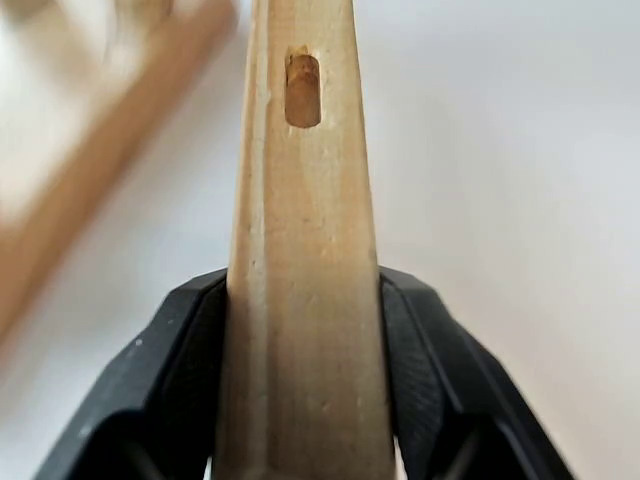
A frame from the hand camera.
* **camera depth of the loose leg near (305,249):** 8 centimeters.
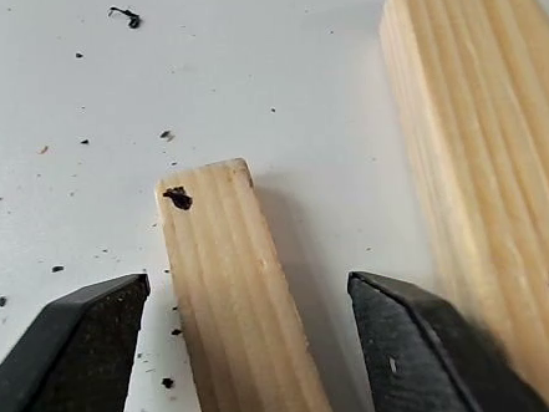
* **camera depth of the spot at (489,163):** 10 centimeters.
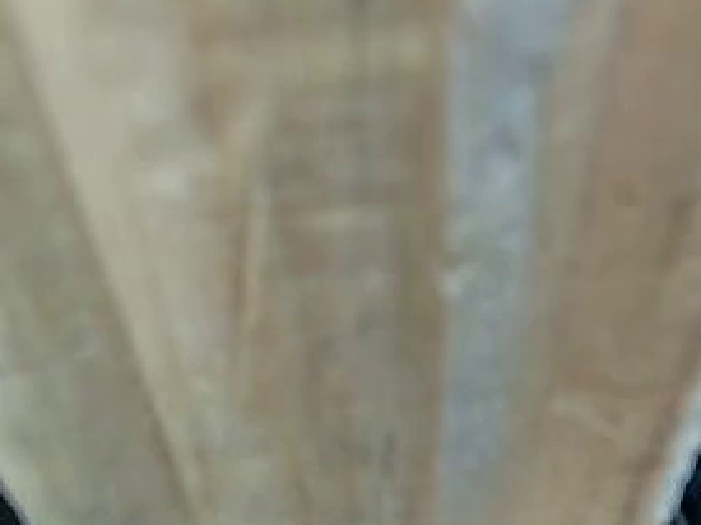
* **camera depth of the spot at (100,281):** 5 centimeters.
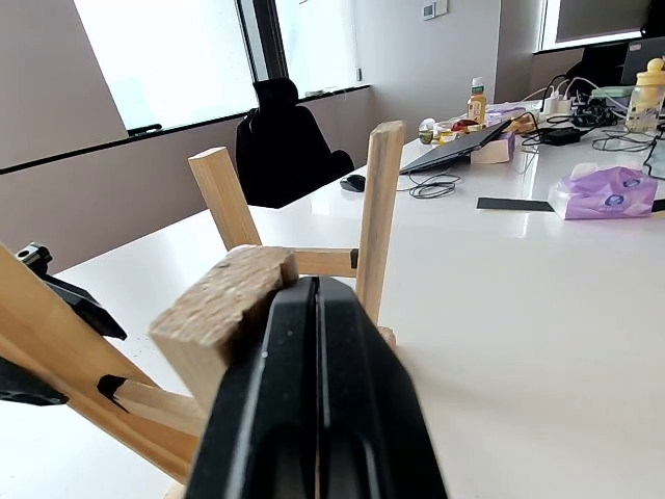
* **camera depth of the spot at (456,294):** 41 centimeters.
